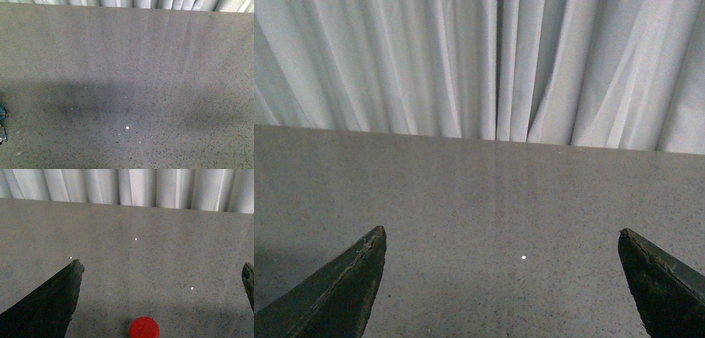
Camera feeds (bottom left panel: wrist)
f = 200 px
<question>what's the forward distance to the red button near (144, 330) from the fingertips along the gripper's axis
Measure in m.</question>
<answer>0.070 m</answer>
